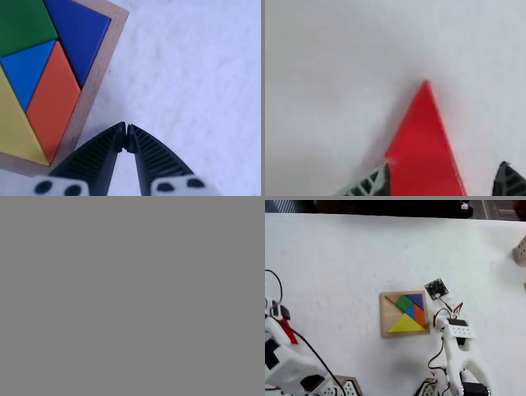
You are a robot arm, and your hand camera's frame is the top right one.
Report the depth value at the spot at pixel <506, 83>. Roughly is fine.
0.14 metres
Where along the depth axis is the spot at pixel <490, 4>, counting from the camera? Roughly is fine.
0.13 metres
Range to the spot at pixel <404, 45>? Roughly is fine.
0.14 metres
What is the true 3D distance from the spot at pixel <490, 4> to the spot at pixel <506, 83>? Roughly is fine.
0.03 metres
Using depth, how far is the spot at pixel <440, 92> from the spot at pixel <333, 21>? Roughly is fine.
0.05 metres
